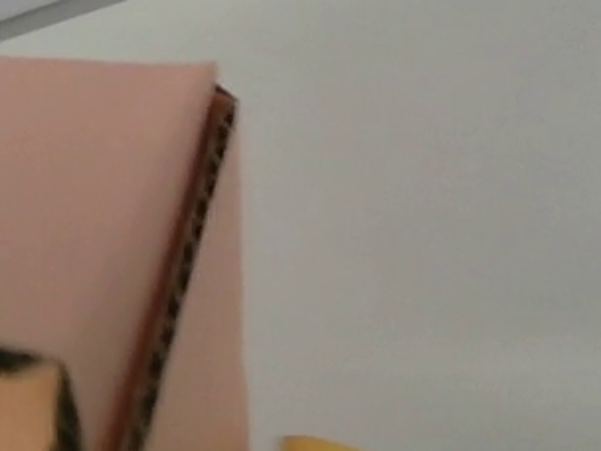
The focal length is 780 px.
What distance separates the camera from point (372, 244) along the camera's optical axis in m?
0.352

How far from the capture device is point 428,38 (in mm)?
397

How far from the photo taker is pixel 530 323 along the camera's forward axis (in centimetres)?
30.8

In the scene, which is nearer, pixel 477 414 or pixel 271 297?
pixel 477 414

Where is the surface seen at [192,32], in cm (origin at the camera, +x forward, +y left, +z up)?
(47.8, 6.8, 12.2)

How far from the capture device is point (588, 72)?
350mm

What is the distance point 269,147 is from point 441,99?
0.295 feet

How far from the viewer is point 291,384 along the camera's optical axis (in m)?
0.335

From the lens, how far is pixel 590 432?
0.925ft

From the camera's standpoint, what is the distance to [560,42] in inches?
14.31

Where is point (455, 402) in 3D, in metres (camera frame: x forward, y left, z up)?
(0.305, -0.058, -0.067)

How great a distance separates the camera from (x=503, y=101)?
14.19 inches

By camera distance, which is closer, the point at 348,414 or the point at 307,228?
the point at 348,414

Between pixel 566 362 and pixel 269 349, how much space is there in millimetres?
121

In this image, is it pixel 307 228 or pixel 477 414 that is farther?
pixel 307 228

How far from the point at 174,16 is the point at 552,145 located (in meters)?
0.263

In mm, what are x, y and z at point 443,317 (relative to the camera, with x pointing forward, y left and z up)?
(323, -57, -37)

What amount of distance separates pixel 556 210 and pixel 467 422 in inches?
3.66

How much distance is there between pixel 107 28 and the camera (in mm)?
520

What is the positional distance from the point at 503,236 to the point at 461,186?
0.102 feet

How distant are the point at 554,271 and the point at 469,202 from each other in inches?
1.88
